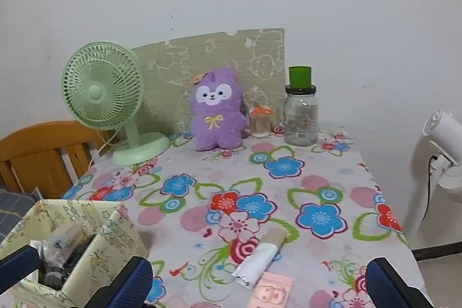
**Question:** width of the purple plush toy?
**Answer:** Maybe 12 centimetres.

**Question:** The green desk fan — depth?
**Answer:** The green desk fan sits about 45 centimetres away.

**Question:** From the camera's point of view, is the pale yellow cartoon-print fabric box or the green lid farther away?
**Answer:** The green lid is farther.

